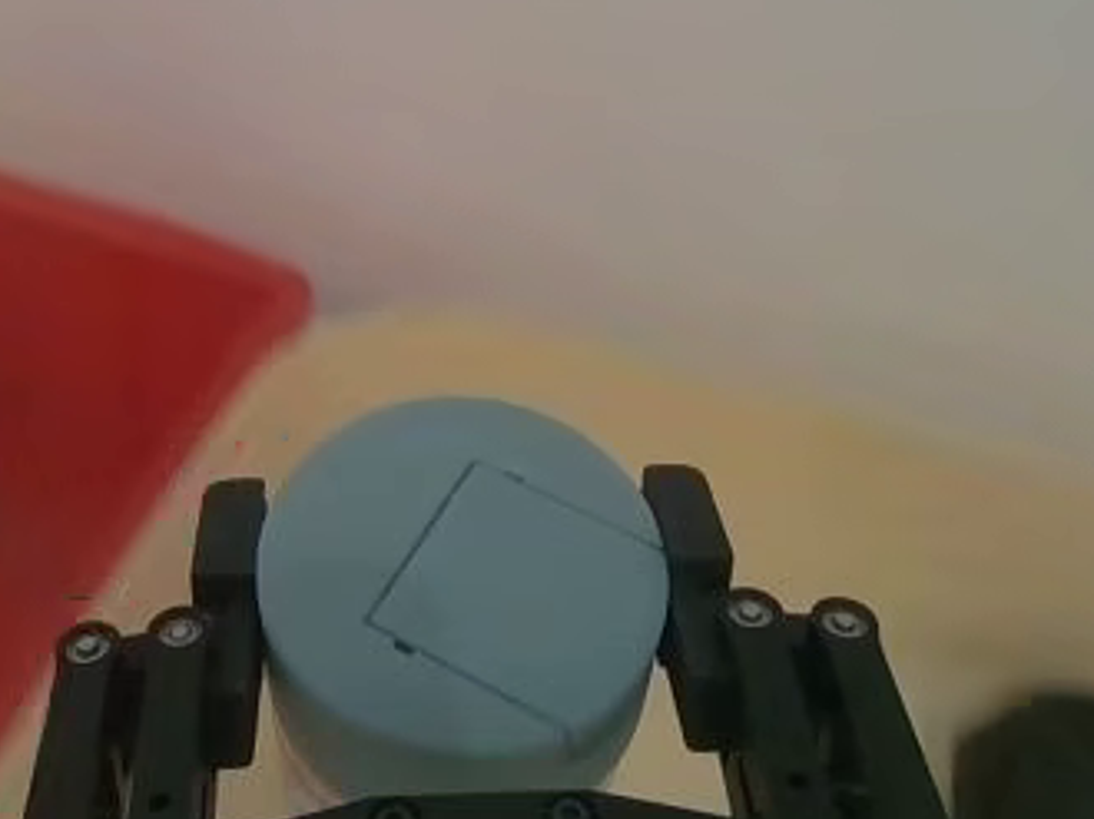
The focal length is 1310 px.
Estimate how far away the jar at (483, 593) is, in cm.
15.1
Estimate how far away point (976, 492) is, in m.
0.353
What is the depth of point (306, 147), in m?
0.458
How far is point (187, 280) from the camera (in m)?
0.429
